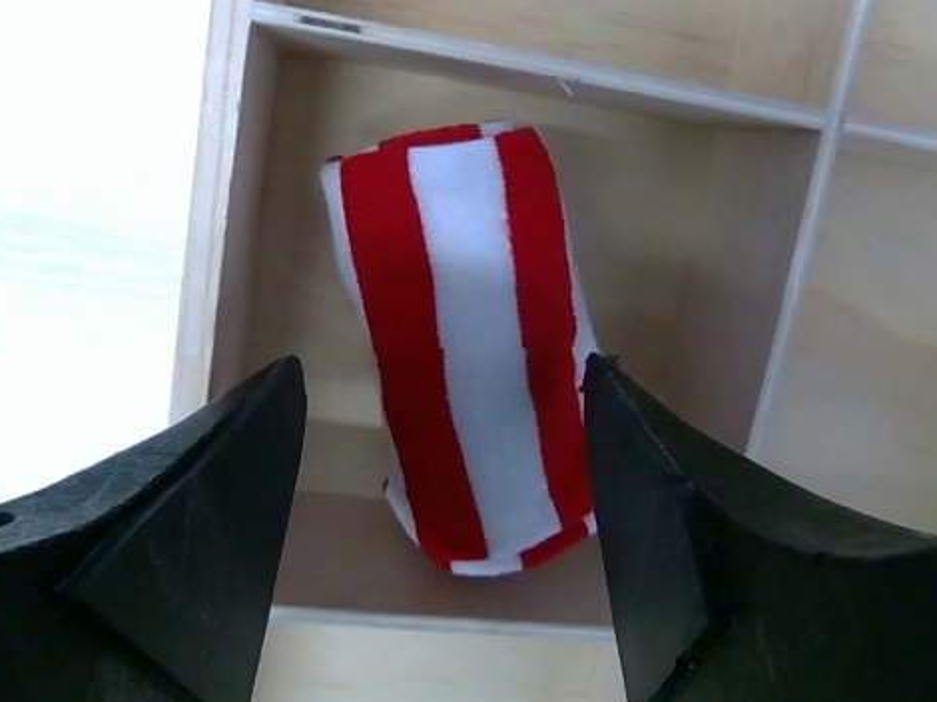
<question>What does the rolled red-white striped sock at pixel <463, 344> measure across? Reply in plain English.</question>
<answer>From the image, the width of the rolled red-white striped sock at pixel <463, 344> is estimated at 42 mm.</answer>
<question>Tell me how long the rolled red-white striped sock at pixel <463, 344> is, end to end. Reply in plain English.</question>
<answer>Lengthwise, the rolled red-white striped sock at pixel <463, 344> comes in at around 86 mm.</answer>
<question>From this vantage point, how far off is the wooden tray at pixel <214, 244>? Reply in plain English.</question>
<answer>The wooden tray at pixel <214, 244> is at a depth of 135 mm.</answer>
